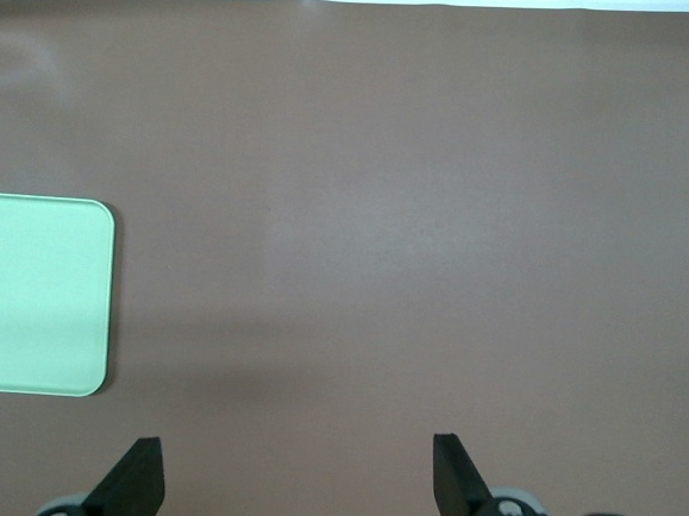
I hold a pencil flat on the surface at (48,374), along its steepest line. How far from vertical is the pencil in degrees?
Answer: 89
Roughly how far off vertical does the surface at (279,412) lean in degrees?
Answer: 90
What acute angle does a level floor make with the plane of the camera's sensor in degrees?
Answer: 3
